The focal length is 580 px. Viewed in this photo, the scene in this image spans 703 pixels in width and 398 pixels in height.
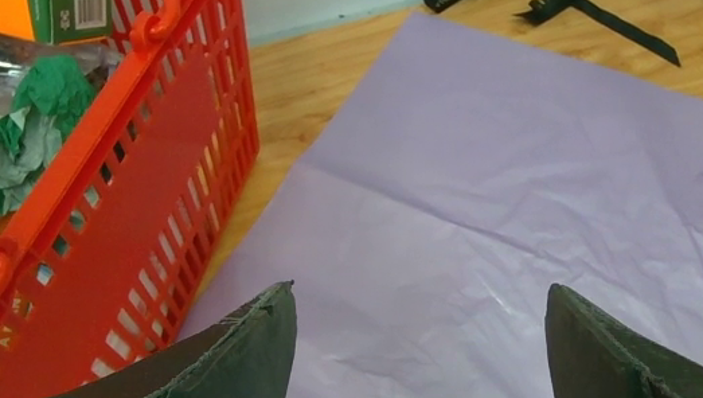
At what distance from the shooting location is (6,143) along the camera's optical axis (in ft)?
1.20

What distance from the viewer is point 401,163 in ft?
1.86

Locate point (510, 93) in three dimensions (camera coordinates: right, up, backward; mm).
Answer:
(171, 113, -613)

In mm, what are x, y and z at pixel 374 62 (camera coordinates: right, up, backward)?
(28, 151, -656)

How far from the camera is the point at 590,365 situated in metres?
0.10

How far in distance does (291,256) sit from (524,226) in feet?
0.69

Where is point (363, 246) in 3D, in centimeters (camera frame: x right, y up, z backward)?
(1.2, -4.2, -51.4)

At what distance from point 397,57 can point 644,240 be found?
331mm

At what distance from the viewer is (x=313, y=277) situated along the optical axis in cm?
50.1

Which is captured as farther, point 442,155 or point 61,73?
point 442,155

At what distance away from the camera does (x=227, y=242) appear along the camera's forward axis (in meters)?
0.53

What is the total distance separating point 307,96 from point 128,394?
1.864 feet

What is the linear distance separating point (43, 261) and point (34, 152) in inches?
3.90

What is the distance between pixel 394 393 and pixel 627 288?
0.22 meters

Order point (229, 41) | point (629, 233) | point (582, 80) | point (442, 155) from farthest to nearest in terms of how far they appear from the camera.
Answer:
point (582, 80), point (442, 155), point (629, 233), point (229, 41)

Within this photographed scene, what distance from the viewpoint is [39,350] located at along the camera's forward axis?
0.993 ft

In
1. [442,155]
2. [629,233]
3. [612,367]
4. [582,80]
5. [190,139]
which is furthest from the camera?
[582,80]

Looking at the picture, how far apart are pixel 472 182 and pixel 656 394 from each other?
47.9 centimetres

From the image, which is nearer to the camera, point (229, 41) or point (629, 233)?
point (229, 41)

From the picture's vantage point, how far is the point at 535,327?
455 millimetres

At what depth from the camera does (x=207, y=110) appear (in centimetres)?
44.0

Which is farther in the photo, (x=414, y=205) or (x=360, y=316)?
(x=414, y=205)

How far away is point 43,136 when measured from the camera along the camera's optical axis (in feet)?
1.18
